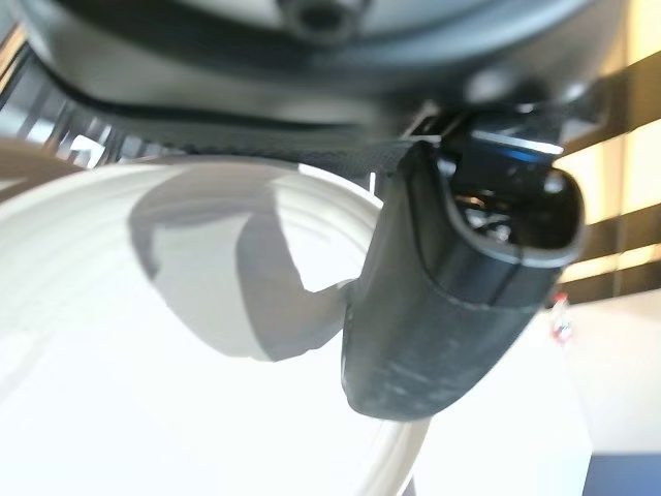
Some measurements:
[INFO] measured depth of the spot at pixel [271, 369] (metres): 0.122
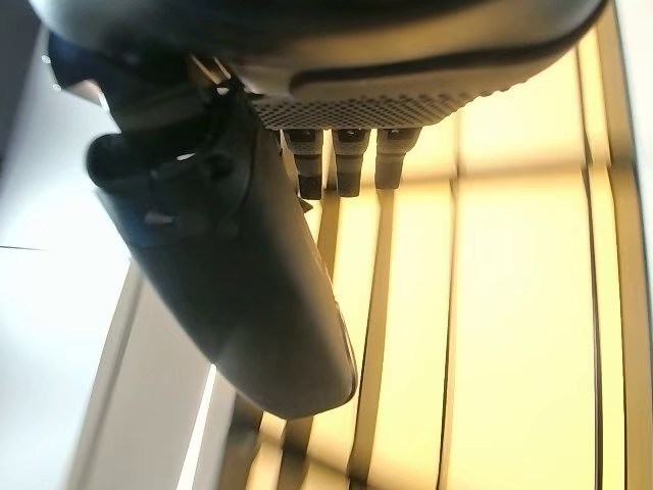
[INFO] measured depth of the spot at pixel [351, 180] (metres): 0.155
